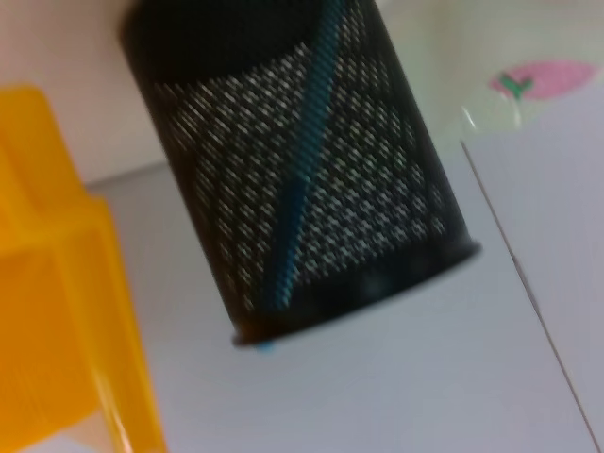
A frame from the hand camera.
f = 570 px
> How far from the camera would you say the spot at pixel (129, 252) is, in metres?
0.337 m
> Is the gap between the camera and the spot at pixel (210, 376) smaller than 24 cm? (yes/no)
No
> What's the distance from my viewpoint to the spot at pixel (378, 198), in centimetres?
15.2 cm
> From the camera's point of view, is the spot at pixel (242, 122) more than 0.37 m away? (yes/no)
No
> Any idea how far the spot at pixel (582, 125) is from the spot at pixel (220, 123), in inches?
17.5 in
